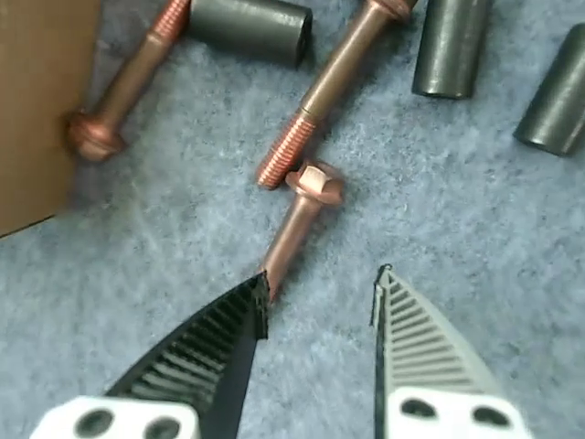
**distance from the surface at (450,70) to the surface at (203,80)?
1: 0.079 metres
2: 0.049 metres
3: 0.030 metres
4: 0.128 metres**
1

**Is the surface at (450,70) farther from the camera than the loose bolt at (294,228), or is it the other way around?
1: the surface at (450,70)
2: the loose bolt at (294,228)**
2

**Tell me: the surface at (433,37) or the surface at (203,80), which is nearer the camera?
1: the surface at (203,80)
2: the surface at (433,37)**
2

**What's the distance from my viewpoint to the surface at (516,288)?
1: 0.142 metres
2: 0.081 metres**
1

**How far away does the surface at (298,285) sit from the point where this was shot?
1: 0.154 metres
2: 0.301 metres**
1

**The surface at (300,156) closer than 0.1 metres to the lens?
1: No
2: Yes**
1

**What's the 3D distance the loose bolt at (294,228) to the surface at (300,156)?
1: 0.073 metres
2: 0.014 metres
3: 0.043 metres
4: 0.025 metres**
4

